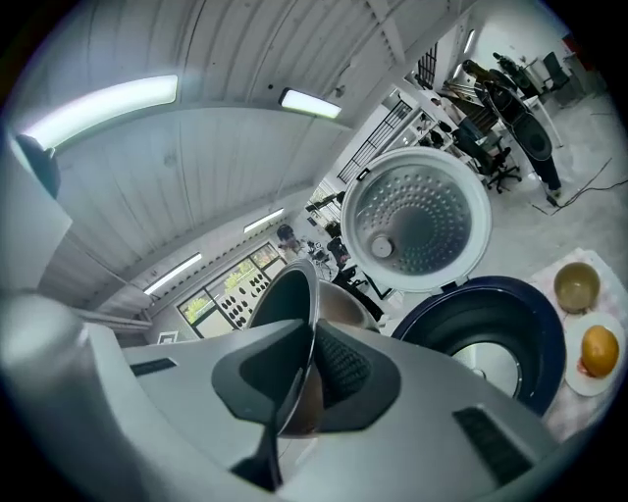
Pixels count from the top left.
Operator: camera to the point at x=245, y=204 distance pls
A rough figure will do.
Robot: ~2.9 m.
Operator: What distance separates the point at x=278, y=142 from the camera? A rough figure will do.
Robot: ~2.1 m.
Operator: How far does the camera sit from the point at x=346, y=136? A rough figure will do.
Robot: ~3.0 m.
